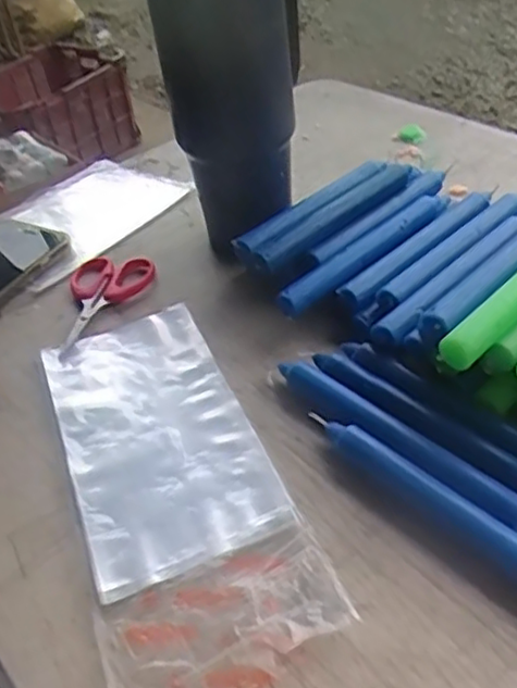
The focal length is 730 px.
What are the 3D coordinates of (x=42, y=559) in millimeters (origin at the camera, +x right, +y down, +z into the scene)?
(-108, 108, 374)

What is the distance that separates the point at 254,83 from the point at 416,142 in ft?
0.836

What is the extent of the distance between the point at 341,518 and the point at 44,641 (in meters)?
0.149

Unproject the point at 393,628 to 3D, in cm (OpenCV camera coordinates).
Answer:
(6.0, 12.6, 32.6)

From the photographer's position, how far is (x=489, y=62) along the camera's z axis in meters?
2.597

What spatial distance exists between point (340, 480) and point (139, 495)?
106 mm

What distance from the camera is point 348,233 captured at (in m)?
0.510

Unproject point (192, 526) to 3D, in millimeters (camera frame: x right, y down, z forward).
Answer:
(-33, 91, 368)

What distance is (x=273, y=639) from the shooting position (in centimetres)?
31.6

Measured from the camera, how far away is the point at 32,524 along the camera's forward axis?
1.282ft

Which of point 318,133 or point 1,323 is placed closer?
point 1,323

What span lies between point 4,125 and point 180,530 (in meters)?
2.031

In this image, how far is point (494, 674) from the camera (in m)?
0.308

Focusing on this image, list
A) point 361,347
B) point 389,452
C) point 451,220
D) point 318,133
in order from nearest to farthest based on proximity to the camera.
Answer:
point 389,452 → point 361,347 → point 451,220 → point 318,133

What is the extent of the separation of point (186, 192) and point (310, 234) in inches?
7.33

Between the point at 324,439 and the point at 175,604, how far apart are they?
122mm

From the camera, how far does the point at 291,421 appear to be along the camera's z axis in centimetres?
42.5

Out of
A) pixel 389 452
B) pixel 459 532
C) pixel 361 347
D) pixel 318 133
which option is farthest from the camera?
pixel 318 133

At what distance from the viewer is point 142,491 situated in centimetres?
38.9

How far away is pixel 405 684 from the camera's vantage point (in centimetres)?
30.8

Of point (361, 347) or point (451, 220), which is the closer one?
point (361, 347)

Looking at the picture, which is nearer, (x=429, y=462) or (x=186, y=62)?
(x=429, y=462)

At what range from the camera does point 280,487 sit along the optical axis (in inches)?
14.82
